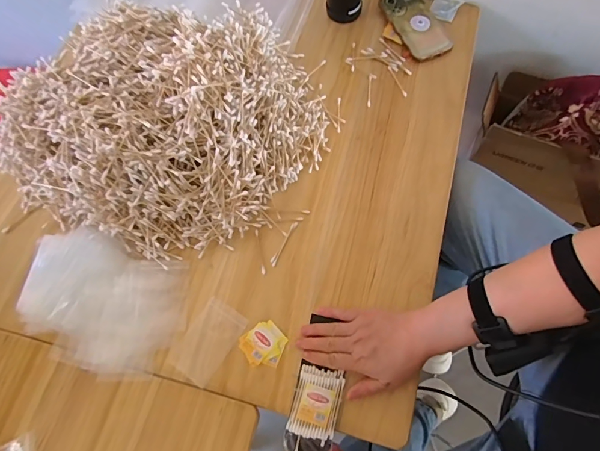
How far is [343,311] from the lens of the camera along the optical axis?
50.5 centimetres

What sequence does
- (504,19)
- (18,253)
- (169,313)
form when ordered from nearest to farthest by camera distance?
(169,313), (18,253), (504,19)

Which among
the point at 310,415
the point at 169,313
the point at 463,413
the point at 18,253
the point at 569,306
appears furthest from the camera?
the point at 463,413

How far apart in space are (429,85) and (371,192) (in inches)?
9.01

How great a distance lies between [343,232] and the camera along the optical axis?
1.818 ft

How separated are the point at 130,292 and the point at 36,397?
0.17 metres

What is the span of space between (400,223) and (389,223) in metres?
0.02

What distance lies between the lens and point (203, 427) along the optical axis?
18.99 inches

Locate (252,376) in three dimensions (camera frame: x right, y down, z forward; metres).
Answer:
(-0.061, 0.200, 0.500)

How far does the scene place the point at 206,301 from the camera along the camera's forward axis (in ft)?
1.79

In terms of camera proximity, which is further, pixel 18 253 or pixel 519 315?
pixel 18 253

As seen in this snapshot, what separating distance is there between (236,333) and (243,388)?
0.234 feet

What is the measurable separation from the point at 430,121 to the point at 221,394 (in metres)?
0.52

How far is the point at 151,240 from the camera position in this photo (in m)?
0.57

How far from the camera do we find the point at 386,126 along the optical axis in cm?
61.6

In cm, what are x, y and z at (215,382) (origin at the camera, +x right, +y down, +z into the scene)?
(-11.0, 20.8, 50.3)

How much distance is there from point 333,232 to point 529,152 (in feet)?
1.66

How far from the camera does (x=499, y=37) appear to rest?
0.73 meters

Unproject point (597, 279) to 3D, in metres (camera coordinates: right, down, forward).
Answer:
(0.269, 0.048, 0.314)

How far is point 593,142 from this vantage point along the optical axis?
2.477 feet

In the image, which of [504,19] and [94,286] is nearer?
[94,286]

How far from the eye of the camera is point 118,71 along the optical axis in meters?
0.57

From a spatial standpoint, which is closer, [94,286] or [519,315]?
[519,315]
